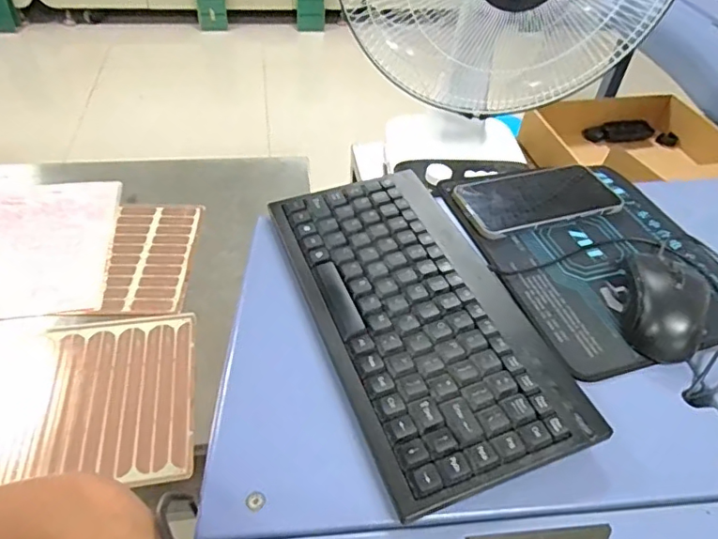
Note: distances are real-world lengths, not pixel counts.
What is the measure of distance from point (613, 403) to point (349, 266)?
0.218 meters

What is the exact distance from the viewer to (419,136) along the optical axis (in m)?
1.017

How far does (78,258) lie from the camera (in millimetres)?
829

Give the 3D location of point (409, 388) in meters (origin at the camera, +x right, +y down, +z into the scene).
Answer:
(0.034, 0.079, 0.351)

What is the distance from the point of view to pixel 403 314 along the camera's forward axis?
0.395 metres

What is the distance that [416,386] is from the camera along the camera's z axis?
1.157ft

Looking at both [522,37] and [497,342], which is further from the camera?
[522,37]

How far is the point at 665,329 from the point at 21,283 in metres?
0.810

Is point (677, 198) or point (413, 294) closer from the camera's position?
point (413, 294)

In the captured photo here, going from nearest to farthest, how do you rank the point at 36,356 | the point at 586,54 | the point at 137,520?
the point at 137,520, the point at 36,356, the point at 586,54

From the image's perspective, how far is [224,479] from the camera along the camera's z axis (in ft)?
1.064

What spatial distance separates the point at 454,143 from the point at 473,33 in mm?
193

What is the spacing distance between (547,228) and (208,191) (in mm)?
681

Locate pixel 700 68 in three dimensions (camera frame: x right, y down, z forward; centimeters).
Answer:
(83.8, -49.4, 130.1)

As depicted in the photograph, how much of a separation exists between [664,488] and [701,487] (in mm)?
26

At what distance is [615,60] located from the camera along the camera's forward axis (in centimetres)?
84.0

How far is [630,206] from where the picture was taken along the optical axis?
1.764 ft

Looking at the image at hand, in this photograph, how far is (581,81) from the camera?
86.0cm

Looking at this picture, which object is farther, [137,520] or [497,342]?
[497,342]

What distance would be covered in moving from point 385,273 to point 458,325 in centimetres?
7.4

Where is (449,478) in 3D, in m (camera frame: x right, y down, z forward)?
(0.053, 0.122, 0.310)

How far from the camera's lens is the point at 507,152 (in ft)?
3.418

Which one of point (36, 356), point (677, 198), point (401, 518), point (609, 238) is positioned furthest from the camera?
point (36, 356)
